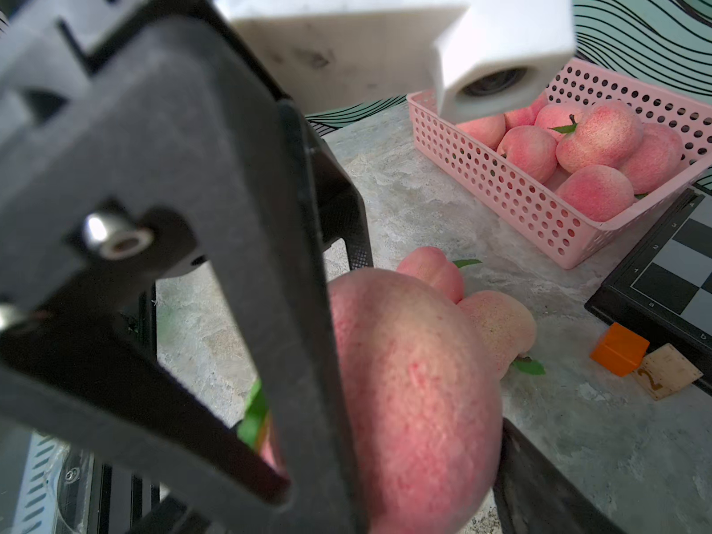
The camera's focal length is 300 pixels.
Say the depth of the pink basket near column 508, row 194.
Estimated at 36.6 cm.

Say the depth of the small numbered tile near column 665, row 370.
Estimated at 24.5 cm.

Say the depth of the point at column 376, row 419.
Estimated at 7.2 cm.

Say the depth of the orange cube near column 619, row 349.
Estimated at 26.2 cm.

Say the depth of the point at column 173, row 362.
Estimated at 36.2 cm.

